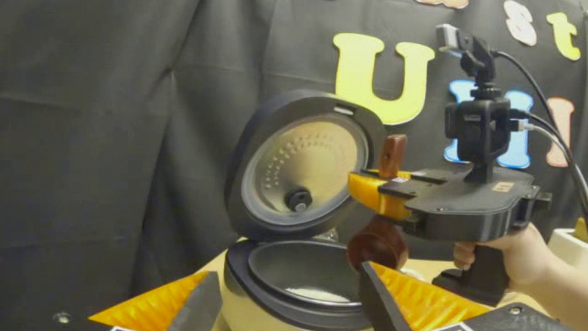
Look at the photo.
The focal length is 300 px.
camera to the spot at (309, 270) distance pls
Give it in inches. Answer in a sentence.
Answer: From the viewpoint of this photo, the spot at (309, 270) is 18.6 in away.
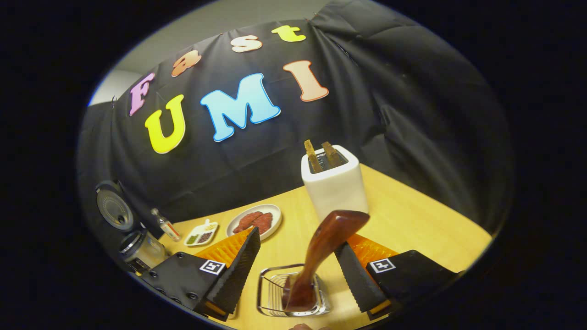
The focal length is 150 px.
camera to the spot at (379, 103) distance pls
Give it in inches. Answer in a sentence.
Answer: From the viewpoint of this photo, the spot at (379, 103) is 24.4 in away.
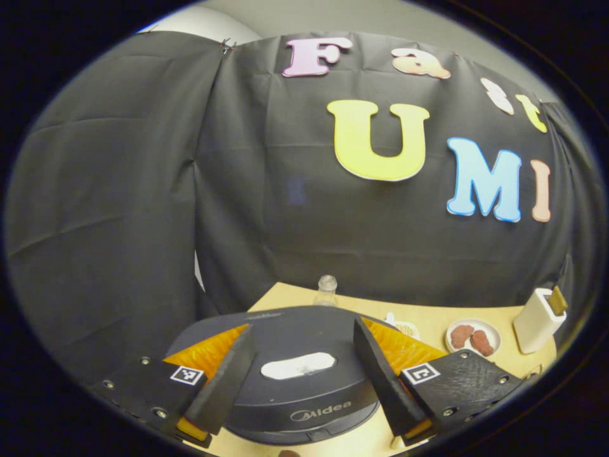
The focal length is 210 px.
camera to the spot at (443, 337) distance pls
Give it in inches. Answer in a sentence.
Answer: From the viewpoint of this photo, the spot at (443, 337) is 16.3 in away.
